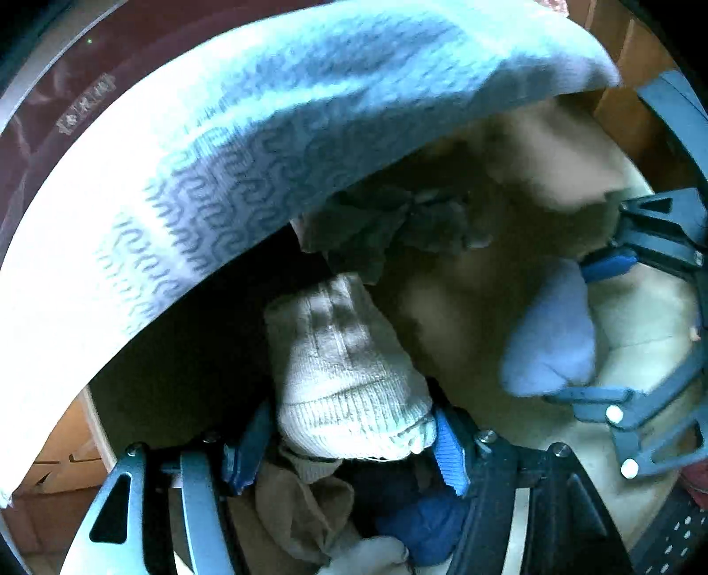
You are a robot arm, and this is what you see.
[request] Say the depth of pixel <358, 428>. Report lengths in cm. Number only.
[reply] 8.4
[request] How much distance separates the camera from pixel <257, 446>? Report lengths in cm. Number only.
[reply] 8.1
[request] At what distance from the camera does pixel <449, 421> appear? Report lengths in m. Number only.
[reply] 0.084
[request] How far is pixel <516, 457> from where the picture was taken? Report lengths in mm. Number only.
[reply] 60
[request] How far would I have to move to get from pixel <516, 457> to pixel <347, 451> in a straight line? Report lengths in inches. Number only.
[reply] 2.3
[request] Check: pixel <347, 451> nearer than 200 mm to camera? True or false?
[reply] True.
